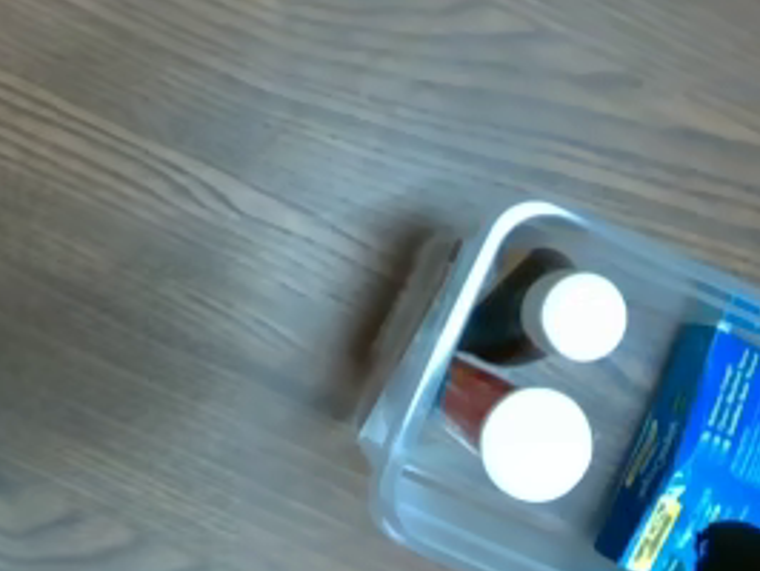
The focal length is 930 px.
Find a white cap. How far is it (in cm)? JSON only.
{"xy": [535, 429], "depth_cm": 28.0}
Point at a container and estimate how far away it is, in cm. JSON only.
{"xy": [521, 543], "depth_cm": 41.9}
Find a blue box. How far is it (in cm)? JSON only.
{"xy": [750, 438], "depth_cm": 39.4}
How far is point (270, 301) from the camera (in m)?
0.41
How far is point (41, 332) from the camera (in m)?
0.41
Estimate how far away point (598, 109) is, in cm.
42.7
